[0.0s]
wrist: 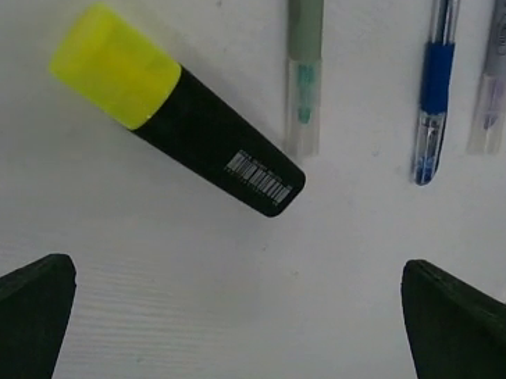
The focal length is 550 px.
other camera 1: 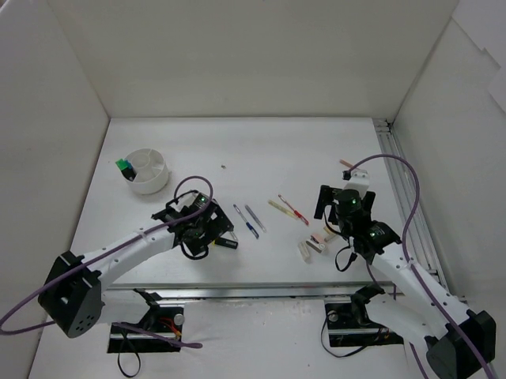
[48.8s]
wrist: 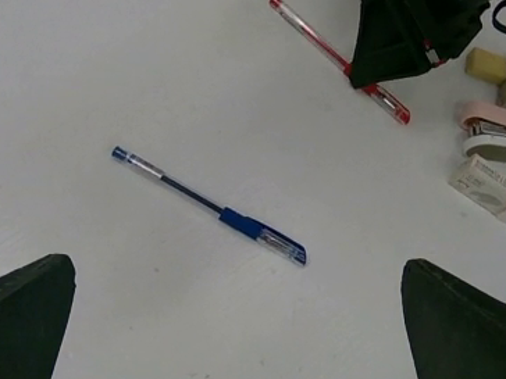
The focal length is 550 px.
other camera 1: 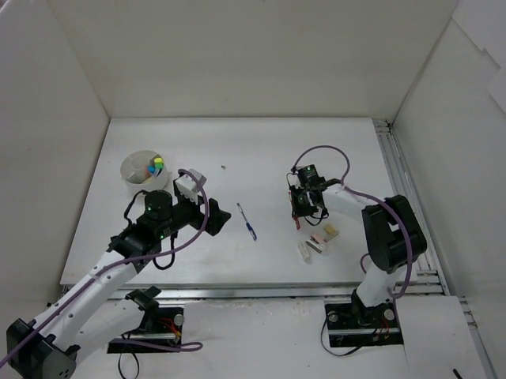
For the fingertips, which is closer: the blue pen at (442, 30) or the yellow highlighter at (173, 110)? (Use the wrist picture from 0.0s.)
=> The yellow highlighter
